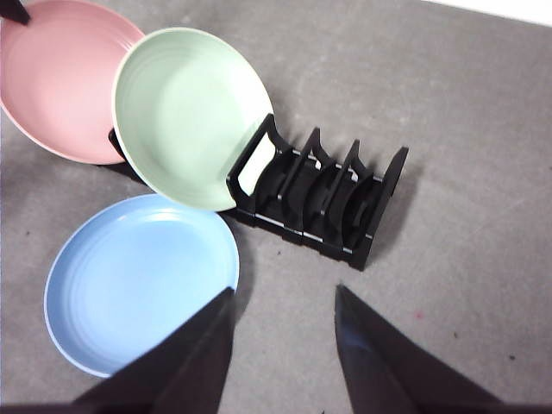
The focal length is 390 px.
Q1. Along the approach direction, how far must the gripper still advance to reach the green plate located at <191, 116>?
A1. 35.3 cm

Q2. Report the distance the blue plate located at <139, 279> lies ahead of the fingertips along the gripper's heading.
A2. 25.9 cm

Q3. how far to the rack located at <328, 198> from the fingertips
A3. 26.4 cm

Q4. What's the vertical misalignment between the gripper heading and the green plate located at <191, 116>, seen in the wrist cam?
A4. 0.5 cm up

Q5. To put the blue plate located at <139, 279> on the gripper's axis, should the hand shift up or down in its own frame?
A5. down

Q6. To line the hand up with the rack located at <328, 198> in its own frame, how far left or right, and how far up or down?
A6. 4.4 cm right; 5.9 cm down

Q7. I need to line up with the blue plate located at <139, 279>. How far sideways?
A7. 15.5 cm left

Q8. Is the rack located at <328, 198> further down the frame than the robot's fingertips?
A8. no

